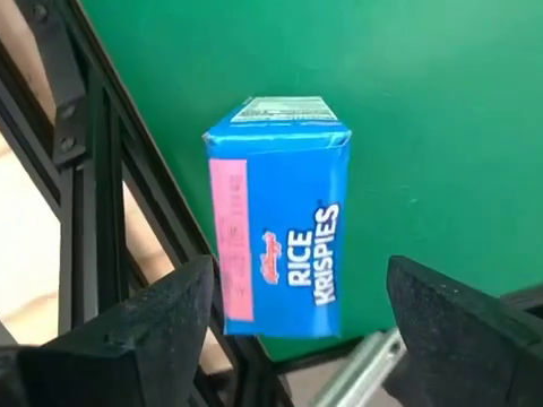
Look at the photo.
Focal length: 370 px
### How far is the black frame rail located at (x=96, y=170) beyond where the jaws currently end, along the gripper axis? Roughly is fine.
8 cm

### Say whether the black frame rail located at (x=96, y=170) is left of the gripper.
yep

